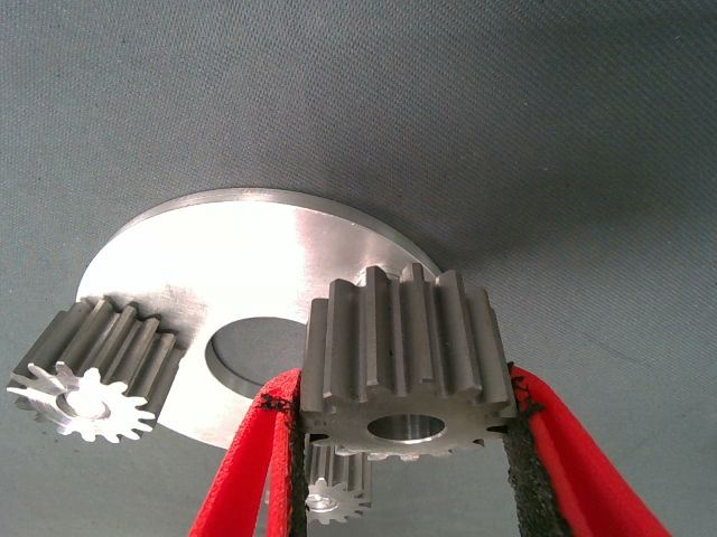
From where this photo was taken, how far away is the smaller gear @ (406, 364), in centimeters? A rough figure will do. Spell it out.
eight centimetres
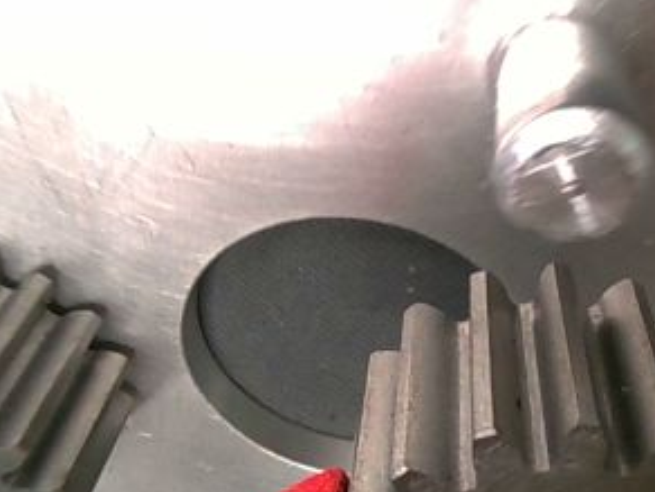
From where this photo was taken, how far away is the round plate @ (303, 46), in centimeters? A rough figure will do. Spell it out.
ten centimetres
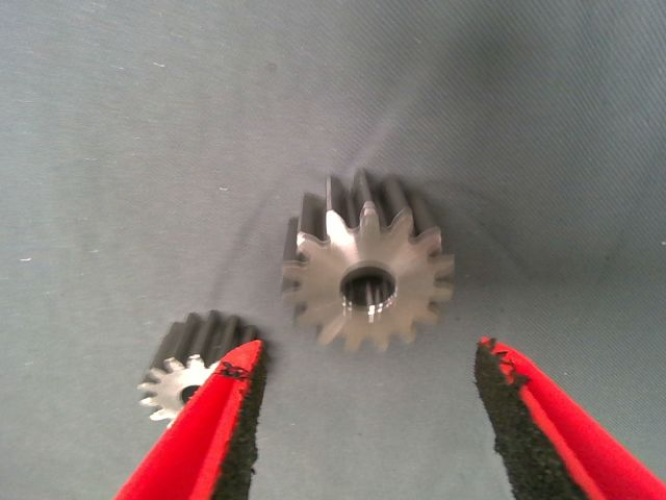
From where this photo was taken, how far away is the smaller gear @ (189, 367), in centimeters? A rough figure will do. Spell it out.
thirteen centimetres
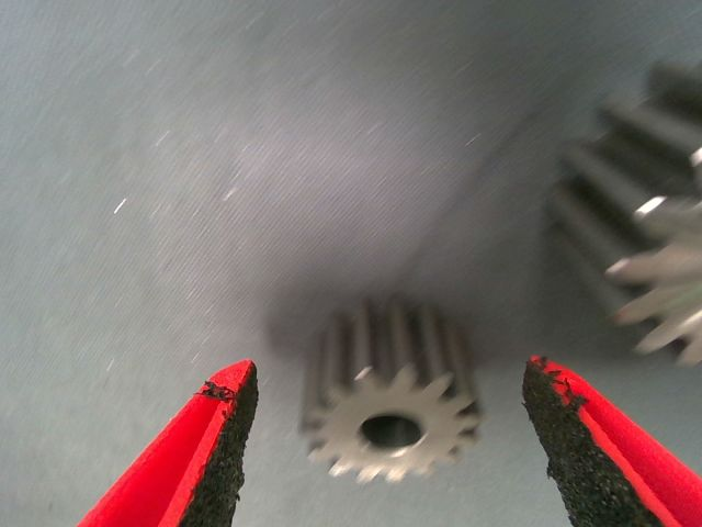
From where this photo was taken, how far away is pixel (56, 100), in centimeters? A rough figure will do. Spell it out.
eight centimetres
